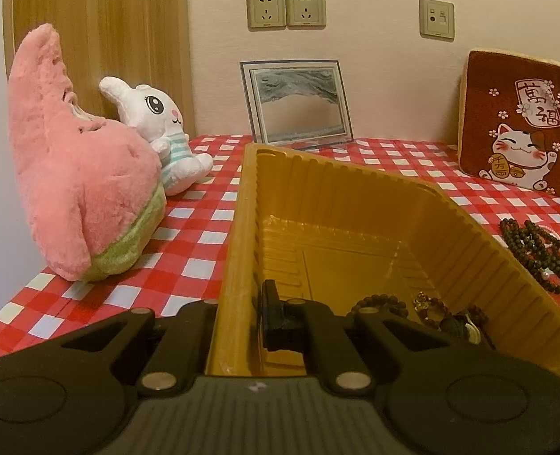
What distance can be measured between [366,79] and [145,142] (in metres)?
0.535

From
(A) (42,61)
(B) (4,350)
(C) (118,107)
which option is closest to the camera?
(B) (4,350)

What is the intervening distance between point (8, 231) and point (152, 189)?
9.23 inches

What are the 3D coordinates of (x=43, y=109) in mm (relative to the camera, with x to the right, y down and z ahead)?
(-193, -95, 208)

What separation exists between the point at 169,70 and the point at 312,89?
0.276 metres

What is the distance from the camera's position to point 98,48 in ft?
1.109

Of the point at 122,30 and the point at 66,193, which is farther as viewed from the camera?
the point at 122,30

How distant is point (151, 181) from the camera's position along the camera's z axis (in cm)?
27.2

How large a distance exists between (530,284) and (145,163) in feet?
1.042

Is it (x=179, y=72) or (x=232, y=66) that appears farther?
(x=232, y=66)

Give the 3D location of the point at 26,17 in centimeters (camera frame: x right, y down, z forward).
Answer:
(-25.0, -20.6, 20.6)

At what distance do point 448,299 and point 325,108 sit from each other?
46.1 centimetres

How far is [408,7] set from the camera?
0.552m

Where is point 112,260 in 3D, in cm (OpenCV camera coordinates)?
(-13.8, 2.9, 25.0)

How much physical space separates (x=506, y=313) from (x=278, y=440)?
21.5 centimetres

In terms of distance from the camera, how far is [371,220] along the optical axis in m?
0.329

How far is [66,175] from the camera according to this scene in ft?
0.666

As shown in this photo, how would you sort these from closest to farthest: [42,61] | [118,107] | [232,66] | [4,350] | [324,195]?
1. [4,350]
2. [42,61]
3. [324,195]
4. [118,107]
5. [232,66]

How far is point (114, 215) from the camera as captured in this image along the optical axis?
237 mm

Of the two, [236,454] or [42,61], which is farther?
[42,61]

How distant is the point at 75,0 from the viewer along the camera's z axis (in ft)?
0.877

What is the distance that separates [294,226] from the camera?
31.7 centimetres

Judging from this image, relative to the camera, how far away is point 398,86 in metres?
0.643
